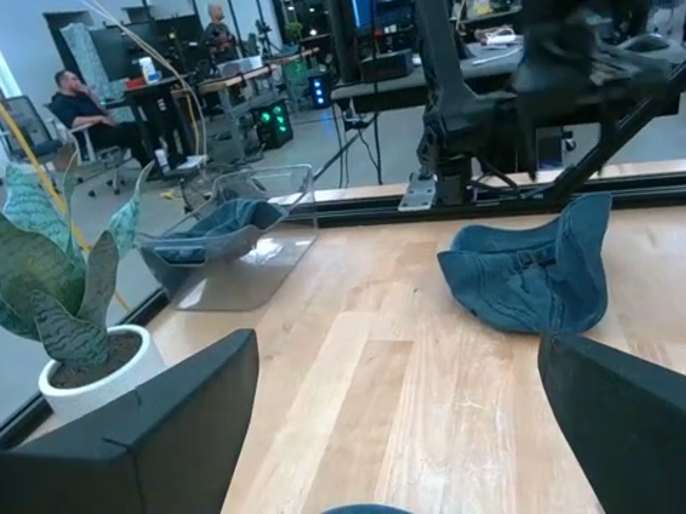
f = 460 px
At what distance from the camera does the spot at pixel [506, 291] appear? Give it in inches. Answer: Approximately 18.6 in
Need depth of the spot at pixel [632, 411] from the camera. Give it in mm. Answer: Approximately 74 mm
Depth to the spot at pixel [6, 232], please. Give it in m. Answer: Approximately 0.290 m
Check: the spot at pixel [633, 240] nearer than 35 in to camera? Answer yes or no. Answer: Yes
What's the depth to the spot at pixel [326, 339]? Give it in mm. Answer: Approximately 486 mm
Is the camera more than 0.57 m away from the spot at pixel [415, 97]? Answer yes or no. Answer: Yes
